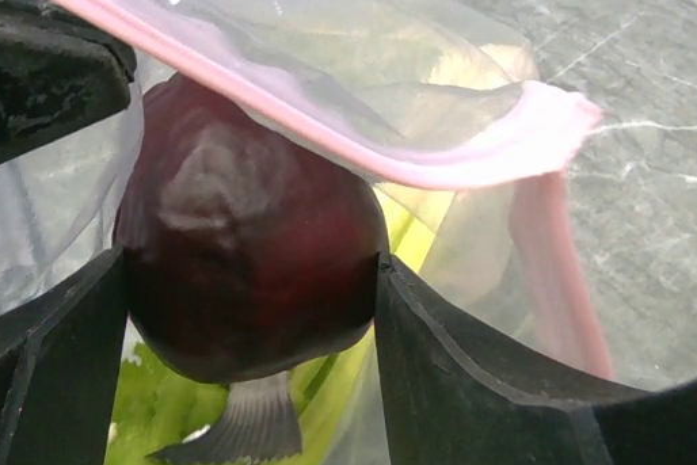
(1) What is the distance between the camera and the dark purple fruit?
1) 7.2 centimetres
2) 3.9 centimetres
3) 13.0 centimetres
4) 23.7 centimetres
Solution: 3)
